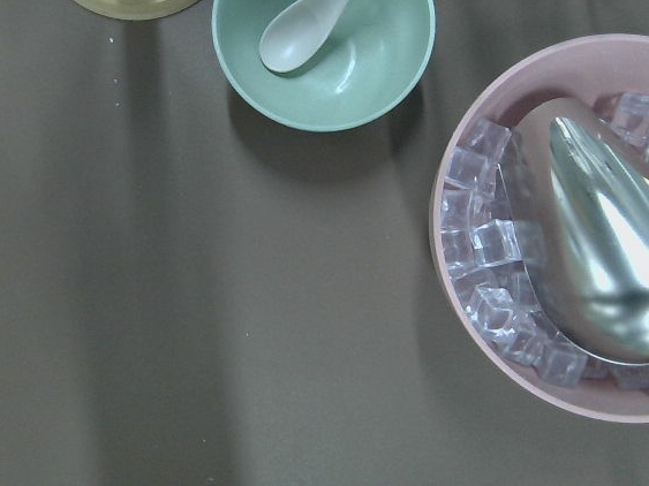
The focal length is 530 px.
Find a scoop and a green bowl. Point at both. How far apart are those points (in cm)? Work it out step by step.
Scoop: at (575, 181), depth ≈ 29.3 cm
Green bowl: at (370, 62), depth ≈ 36.9 cm
Gap in the image plane ≈ 13.2 cm
Depth gap = 36.9 − 29.3 = 7.6 cm
Distance = √(gap in the image plane² + depth gap²) = √(13.2² + 7.6²) = 15.2 cm
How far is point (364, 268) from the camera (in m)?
0.365
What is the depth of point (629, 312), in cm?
26.7
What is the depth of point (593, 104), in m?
0.336
